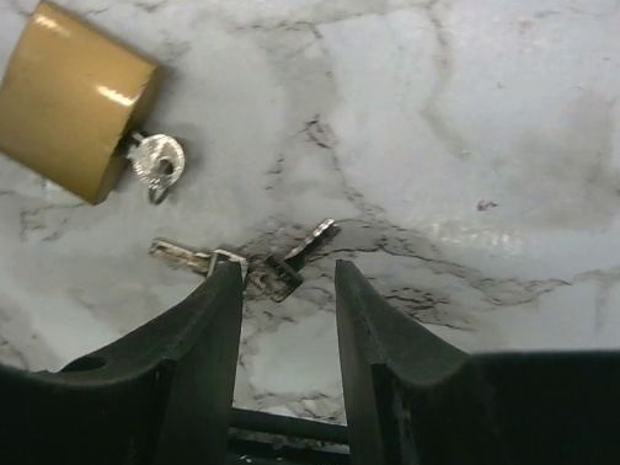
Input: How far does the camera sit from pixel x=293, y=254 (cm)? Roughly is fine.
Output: 19 centimetres from the camera.
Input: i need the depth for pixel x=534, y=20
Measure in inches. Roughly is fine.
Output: 7 inches.
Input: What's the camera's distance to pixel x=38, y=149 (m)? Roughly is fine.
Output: Somewhere near 0.17 metres.
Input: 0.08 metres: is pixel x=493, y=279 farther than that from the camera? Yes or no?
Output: Yes
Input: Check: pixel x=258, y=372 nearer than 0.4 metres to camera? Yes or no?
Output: Yes
